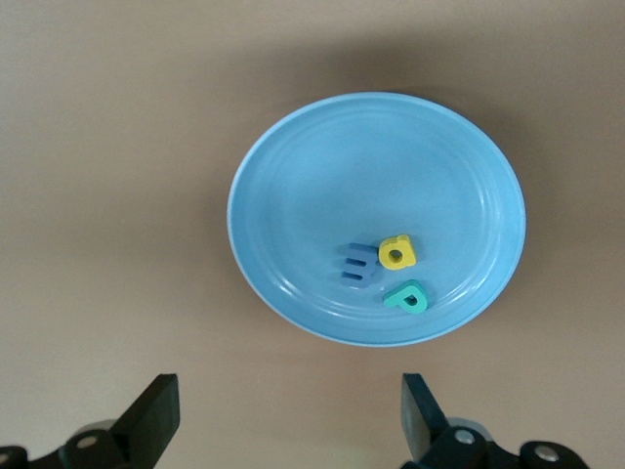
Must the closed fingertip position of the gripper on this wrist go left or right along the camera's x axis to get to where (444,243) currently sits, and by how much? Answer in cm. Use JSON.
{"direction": "right", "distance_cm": 10.3}

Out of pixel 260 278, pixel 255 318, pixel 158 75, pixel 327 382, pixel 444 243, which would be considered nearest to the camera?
pixel 158 75

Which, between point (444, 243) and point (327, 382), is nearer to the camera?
point (444, 243)

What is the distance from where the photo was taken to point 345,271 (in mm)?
290

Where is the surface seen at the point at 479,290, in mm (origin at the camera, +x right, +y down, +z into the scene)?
(118, 37, 271)

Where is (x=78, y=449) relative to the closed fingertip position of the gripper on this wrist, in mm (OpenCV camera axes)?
(-52, -6, -65)

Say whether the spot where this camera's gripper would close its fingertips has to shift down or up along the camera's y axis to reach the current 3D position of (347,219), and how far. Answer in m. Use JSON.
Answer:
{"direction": "up", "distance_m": 0.076}

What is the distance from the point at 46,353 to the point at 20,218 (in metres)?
0.185

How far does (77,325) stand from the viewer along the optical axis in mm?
391

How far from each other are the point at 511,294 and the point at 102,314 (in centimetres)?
37.5

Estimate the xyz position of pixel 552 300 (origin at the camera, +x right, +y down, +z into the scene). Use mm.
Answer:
(181, 47, 287)

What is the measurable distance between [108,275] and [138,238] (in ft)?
0.194

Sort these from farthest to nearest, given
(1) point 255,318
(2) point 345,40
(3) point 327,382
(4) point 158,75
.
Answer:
(3) point 327,382 → (1) point 255,318 → (4) point 158,75 → (2) point 345,40

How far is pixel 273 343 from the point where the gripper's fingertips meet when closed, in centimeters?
20.0

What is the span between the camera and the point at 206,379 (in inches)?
15.92

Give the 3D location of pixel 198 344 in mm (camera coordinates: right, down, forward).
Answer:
(-116, 105, 376)

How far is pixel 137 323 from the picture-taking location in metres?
0.375

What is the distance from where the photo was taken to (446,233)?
0.871ft

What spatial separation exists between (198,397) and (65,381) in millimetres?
170

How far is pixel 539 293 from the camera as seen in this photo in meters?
0.285

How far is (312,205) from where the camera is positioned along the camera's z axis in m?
0.271

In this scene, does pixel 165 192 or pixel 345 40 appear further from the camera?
pixel 165 192

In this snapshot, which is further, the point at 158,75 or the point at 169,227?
the point at 169,227

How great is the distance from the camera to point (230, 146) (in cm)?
26.1

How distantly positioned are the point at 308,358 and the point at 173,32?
28.6 cm

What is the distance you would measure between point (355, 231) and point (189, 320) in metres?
0.190

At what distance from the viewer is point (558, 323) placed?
0.975 ft
